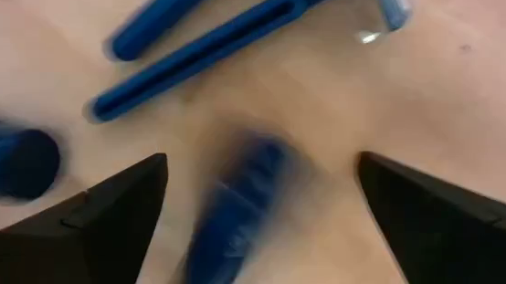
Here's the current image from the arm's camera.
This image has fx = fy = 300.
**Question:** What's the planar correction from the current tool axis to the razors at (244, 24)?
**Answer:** The gripper should go 0.010 m to the left and 0.050 m up.

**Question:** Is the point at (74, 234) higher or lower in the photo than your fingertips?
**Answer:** The point at (74, 234) is lower in the photo.

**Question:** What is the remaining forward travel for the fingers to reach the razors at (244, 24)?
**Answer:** 0.011 m along the approach axis.

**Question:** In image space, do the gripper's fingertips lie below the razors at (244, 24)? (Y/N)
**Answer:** Y.

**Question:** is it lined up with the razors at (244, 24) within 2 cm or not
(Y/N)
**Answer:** N

